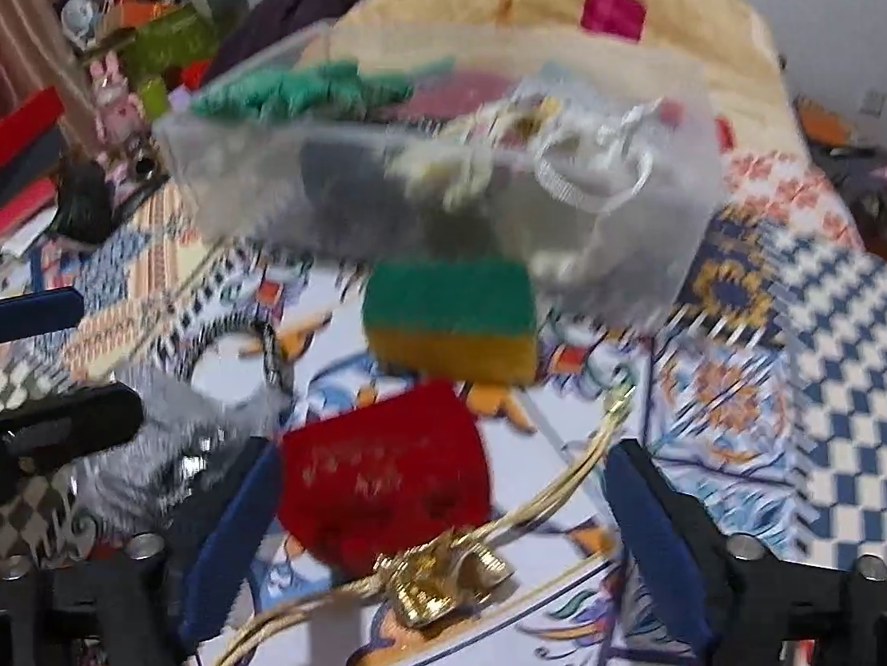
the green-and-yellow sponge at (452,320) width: 2.4 inches
